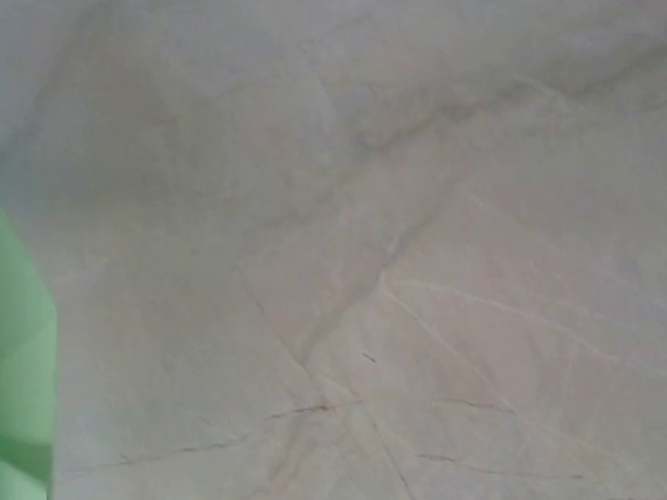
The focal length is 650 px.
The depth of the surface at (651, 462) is 15.0 centimeters.
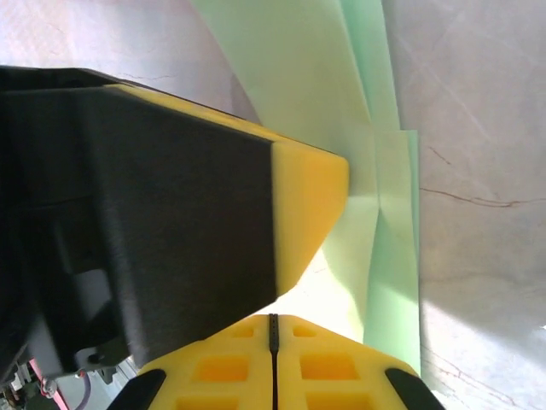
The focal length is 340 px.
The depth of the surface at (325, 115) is 10.0 centimeters.
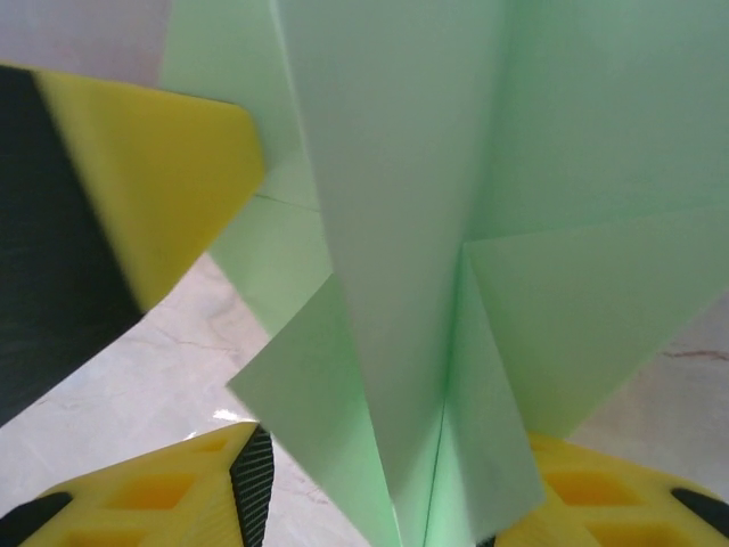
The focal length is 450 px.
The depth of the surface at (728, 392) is 7.9 centimeters.
